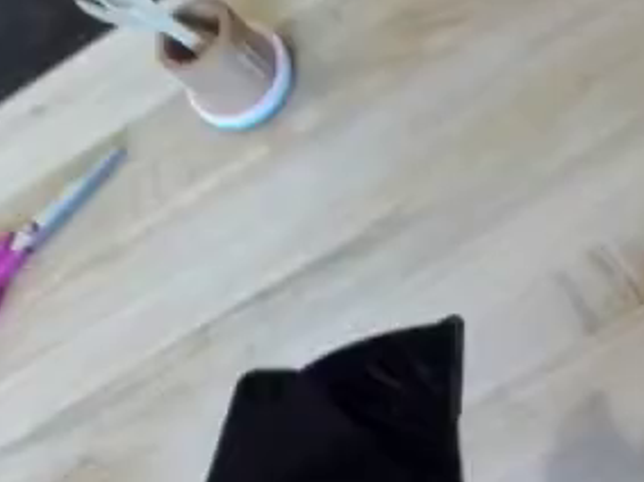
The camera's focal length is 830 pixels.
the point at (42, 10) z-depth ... 2.17 meters
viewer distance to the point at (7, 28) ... 2.20 meters
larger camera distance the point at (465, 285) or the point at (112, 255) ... the point at (112, 255)
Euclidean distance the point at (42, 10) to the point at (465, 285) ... 1.90 meters
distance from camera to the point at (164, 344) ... 0.61 meters
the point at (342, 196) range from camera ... 0.58 meters
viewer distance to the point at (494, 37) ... 0.56 meters
